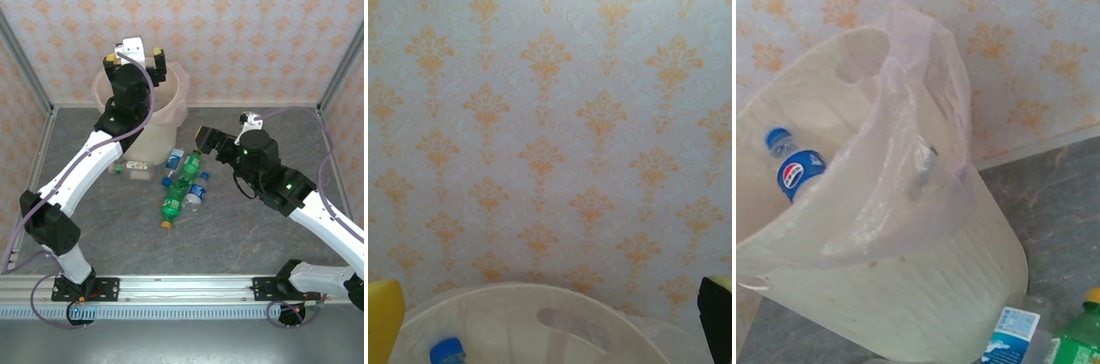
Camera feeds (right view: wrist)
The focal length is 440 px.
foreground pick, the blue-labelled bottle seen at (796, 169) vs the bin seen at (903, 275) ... the bin
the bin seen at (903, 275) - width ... 34.5cm
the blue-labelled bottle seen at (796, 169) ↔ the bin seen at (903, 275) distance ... 19.1cm
